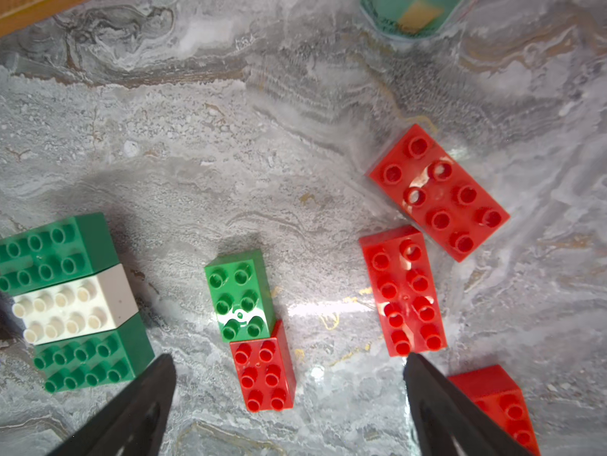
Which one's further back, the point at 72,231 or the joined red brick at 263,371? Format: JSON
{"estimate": "joined red brick at 263,371"}
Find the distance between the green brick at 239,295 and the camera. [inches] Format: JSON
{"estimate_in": 6.0}
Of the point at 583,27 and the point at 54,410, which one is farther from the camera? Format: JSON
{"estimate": "point at 54,410"}
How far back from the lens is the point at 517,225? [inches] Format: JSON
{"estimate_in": 5.9}
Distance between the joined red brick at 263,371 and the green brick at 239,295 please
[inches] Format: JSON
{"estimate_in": 2.0}
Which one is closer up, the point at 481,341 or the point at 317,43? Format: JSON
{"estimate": "point at 317,43"}
